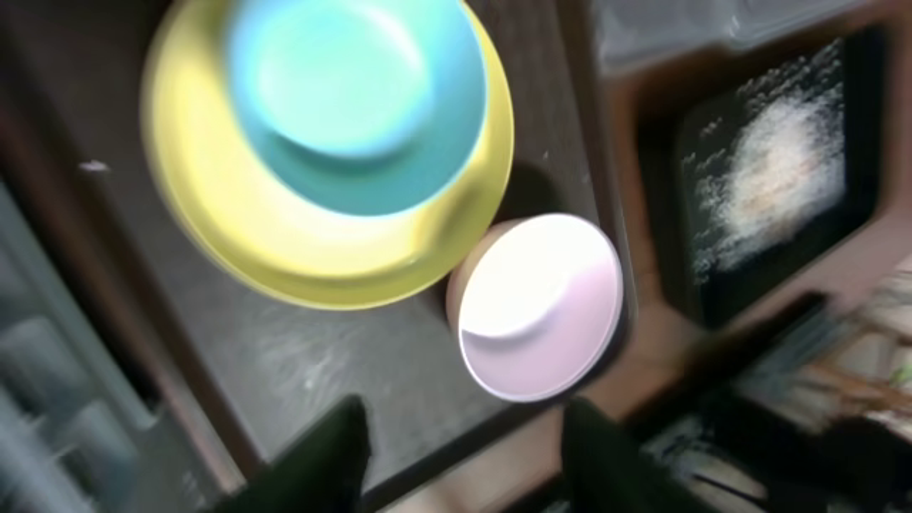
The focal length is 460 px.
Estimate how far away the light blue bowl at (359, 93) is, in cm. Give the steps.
Real span ≈ 12.2 cm
Edges: (237, 108), (485, 108)
Apparent span = 485 - 237 = 248 px
Depth = focal length * real span / apparent span = 460 * 12.2 / 248 = 22.6 cm
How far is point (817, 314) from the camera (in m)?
0.498
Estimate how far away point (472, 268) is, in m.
0.280
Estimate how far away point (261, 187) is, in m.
0.241
